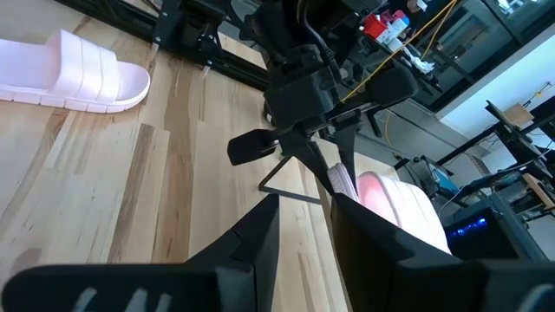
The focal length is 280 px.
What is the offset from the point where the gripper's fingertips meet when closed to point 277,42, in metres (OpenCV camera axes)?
(-0.017, -0.130, 0.165)

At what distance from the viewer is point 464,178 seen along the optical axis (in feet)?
11.61

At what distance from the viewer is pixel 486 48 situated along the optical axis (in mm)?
4261

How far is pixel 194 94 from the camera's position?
0.55 metres

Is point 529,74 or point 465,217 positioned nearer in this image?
point 465,217

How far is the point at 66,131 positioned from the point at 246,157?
0.827 ft

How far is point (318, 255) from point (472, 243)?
9.106 ft

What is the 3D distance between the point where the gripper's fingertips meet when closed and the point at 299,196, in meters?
0.44

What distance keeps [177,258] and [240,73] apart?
0.46m

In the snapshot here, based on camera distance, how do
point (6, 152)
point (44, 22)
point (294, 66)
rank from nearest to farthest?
point (294, 66) < point (6, 152) < point (44, 22)

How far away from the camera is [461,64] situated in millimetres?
4470

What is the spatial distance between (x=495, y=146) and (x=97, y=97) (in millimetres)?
4625

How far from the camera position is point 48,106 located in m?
0.36

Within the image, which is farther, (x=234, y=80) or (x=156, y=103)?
(x=234, y=80)

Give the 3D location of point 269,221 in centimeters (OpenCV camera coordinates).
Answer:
(-0.4, 1.8, 7.8)

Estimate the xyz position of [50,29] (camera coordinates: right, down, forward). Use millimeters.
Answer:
(-367, -200, 438)

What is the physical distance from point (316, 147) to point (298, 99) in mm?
65

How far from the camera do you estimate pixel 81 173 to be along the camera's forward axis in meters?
0.34

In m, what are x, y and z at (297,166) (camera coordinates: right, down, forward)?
(0.031, 0.023, 0.601)

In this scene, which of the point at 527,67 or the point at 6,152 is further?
the point at 527,67

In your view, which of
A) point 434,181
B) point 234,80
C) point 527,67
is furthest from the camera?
point 527,67

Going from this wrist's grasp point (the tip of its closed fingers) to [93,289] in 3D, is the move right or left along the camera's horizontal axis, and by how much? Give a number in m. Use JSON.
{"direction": "left", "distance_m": 0.034}

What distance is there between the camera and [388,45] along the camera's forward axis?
2.61 m

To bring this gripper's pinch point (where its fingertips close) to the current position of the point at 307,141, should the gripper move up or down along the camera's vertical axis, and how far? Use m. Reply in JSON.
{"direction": "up", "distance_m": 0.033}

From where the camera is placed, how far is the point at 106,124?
396 mm

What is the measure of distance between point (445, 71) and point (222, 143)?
5073 mm

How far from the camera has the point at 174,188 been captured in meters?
0.40
